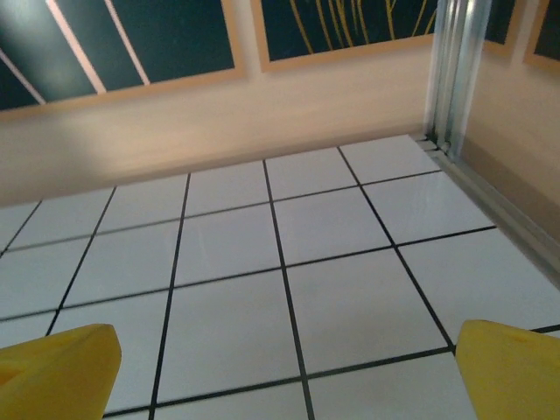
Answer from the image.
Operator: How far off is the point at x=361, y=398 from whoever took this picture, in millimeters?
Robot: 209 mm, roughly.
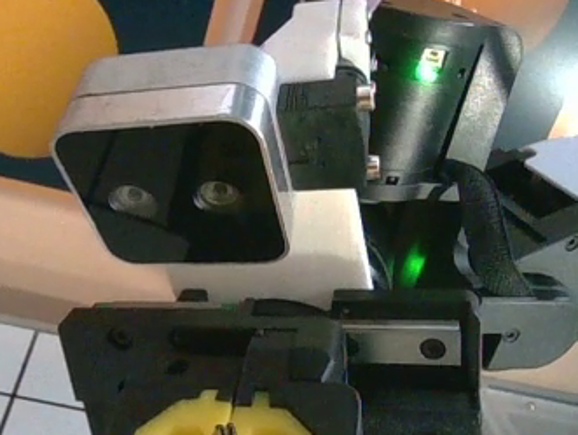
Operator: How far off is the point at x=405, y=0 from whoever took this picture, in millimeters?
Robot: 222 mm, roughly.
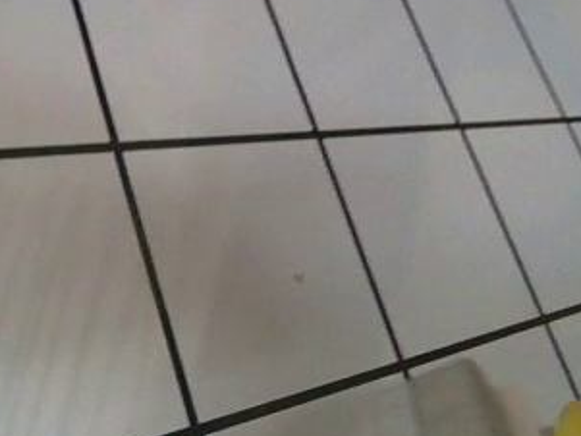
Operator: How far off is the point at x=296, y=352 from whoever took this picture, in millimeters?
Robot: 284 mm, roughly.
